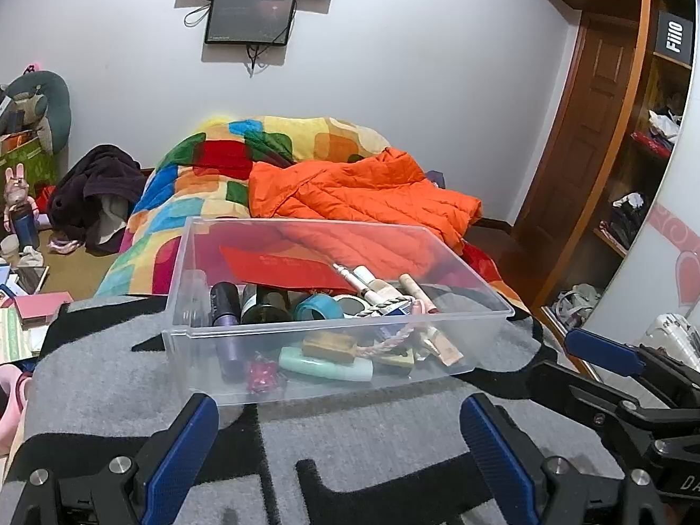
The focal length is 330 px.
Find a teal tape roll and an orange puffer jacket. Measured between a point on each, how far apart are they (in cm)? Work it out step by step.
Teal tape roll: pixel (320, 308), depth ~ 25.8 cm
Orange puffer jacket: pixel (367, 193), depth ~ 64.6 cm
Offset across the image ~ 24.6 cm
Depth offset = 64.6 - 25.8 = 38.8 cm
Straight-line distance = sqrt(offset across the image**2 + depth offset**2) = sqrt(24.6**2 + 38.8**2) = 45.9 cm
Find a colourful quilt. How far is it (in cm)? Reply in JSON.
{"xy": [212, 177], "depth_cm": 70.7}
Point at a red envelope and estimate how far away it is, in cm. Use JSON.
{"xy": [287, 270], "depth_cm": 28.5}
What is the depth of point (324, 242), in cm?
33.2
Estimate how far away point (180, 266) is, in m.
0.205
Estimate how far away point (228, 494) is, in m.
0.160
